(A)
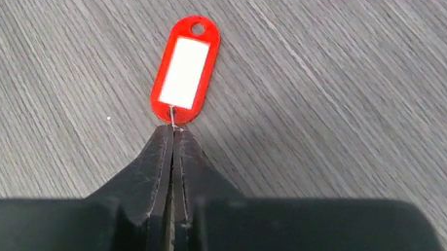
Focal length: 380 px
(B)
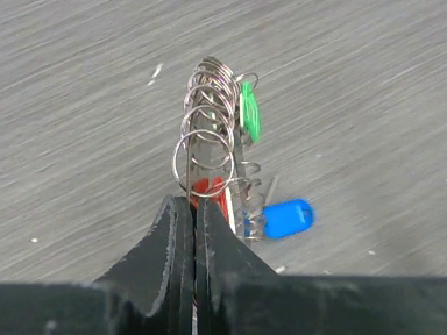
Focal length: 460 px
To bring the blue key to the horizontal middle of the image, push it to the left.
